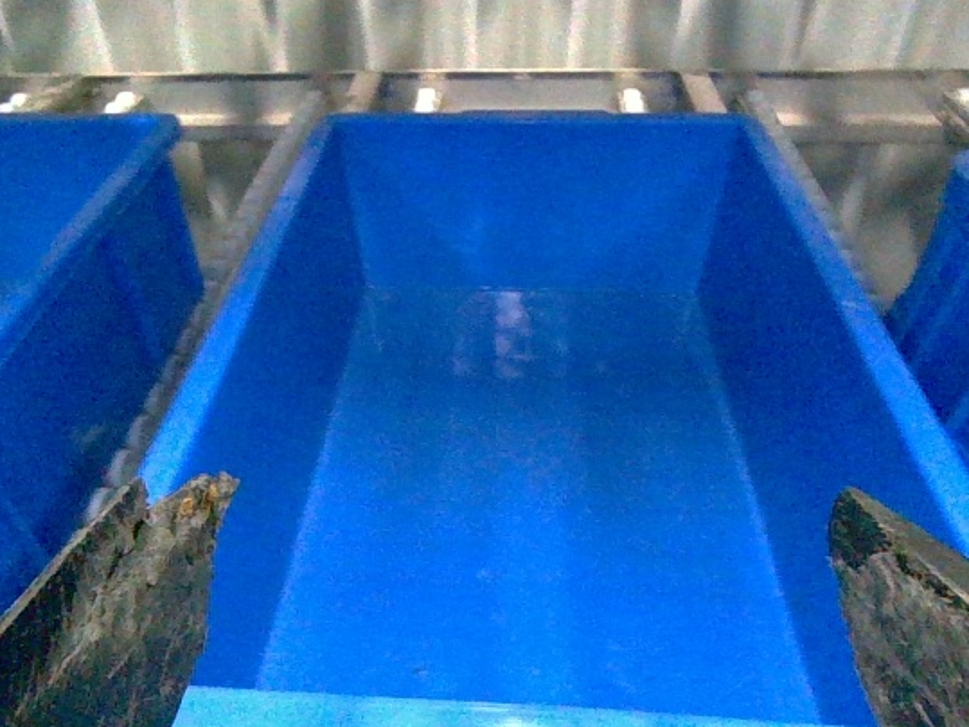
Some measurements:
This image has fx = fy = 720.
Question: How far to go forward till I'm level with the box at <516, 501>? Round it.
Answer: 0.32 metres.

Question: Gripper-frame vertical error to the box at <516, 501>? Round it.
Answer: 0.29 metres down.

